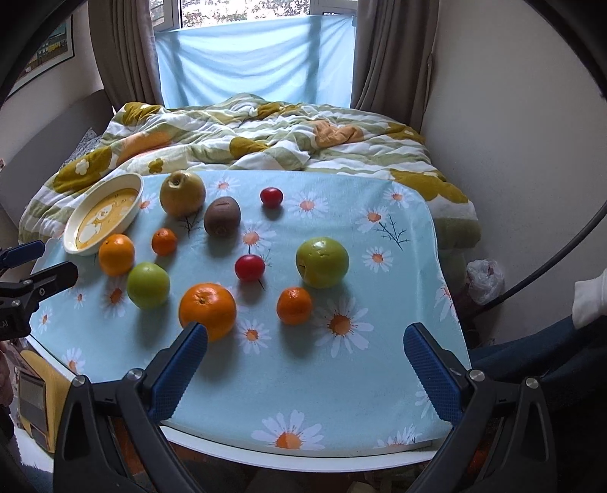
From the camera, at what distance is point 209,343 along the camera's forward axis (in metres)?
0.213

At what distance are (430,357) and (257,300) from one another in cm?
19.4

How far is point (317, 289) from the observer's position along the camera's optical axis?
0.836 ft

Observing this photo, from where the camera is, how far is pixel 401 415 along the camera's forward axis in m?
0.170

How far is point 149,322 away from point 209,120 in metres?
0.958

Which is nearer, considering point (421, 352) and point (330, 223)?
point (421, 352)

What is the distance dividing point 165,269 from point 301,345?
0.195 metres

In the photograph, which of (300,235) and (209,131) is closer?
(300,235)

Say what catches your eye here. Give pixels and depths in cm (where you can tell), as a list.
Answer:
- wall (511, 132)
- plastic bag (485, 280): 56.9 cm
- black cable (569, 250)
- table (303, 458): 15.1 cm
- striped flowered quilt (265, 140)

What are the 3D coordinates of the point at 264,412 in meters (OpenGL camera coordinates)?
(-0.036, -0.138, -0.176)

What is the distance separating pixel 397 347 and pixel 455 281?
507 mm

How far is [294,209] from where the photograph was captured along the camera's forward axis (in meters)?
0.328

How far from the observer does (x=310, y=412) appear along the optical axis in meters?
0.178

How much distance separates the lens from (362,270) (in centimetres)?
27.2

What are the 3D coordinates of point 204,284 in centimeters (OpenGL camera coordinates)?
(-9.7, -2.5, -21.1)

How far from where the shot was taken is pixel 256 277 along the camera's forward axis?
0.247m

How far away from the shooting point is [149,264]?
0.216 metres

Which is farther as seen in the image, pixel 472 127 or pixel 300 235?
pixel 472 127
